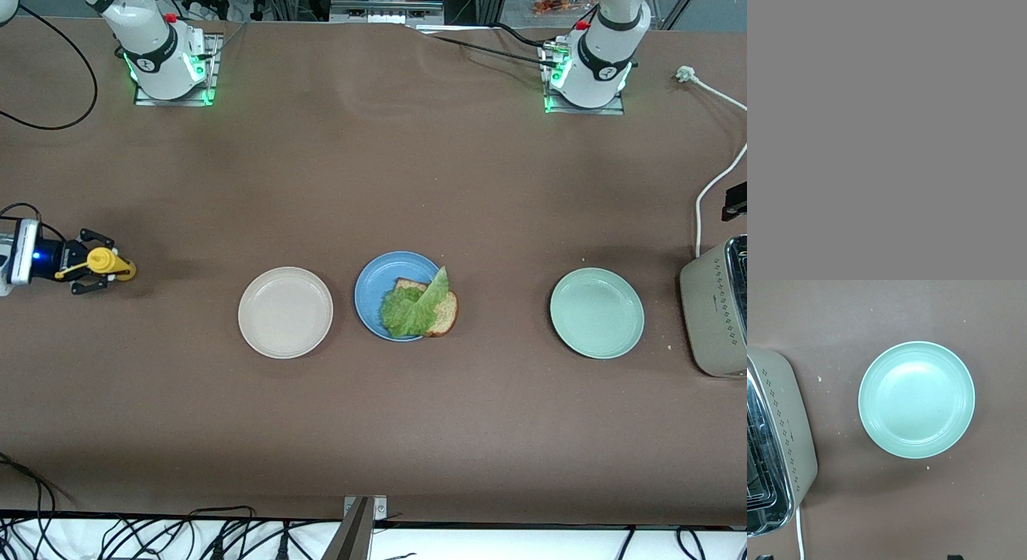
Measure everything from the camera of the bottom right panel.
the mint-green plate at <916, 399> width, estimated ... 20.0 cm
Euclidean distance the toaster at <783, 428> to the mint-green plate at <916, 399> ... 24.0 cm
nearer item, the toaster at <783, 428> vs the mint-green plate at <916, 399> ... The toaster
